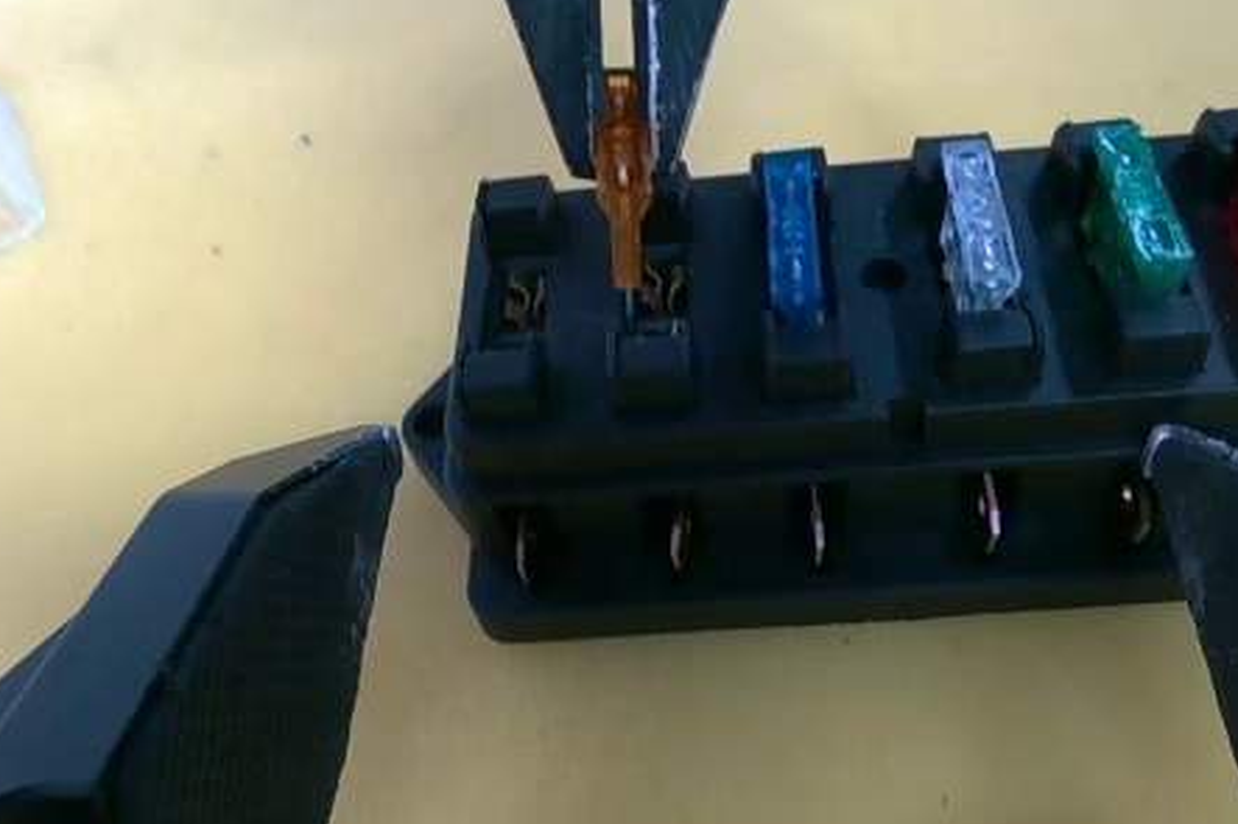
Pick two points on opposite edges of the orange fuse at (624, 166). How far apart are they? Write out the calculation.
Physical span ≈ 2.2 cm
Opposite edges: (624, 71), (624, 289)
Apparent span = 289 - 71 = 218 px
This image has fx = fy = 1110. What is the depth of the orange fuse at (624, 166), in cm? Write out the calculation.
Depth = focal length * physical span / apparent span = 1110 * 2.2 / 218 = 11.2 cm
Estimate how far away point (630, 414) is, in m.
0.11
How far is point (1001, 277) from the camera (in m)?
0.11
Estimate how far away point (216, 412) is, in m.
0.15
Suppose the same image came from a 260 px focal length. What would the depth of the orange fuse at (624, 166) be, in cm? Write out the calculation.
Depth = focal length * physical span / apparent span = 260 * 2.2 / 218 = 2.6 cm
